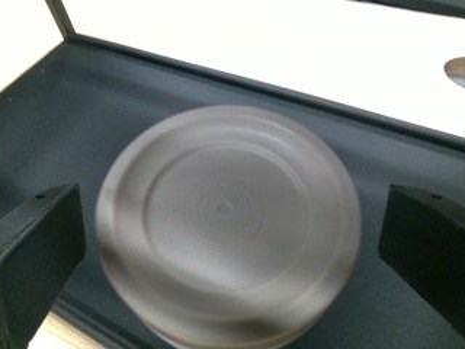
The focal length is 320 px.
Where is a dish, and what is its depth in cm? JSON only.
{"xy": [225, 224], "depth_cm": 9.8}
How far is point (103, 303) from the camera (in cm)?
16.5
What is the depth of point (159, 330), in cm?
8.3
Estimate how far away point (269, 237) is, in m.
0.094
